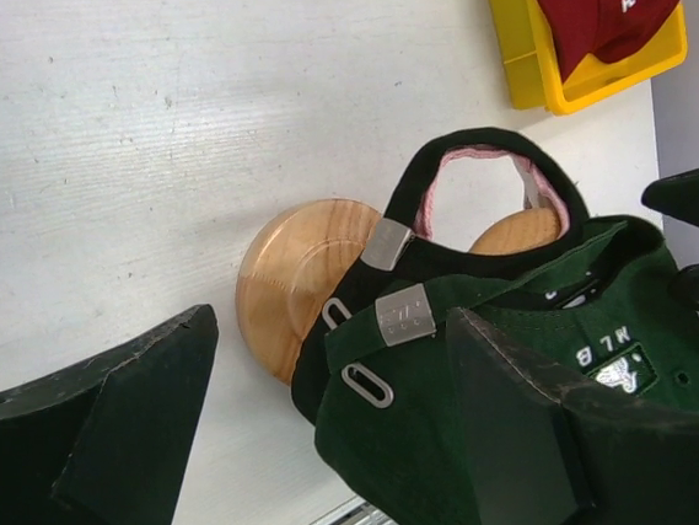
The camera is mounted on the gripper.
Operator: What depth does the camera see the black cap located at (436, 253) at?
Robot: Somewhere near 18.9 centimetres.
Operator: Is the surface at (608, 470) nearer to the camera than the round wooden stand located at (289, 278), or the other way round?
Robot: The surface at (608, 470) is closer.
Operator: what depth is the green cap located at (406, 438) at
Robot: Maybe 18.8 centimetres.
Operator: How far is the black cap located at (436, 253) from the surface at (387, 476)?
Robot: It's about 9.1 centimetres.
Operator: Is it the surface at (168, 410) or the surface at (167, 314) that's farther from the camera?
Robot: I think the surface at (167, 314).
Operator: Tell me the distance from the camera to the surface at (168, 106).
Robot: Looks like 32.2 centimetres.
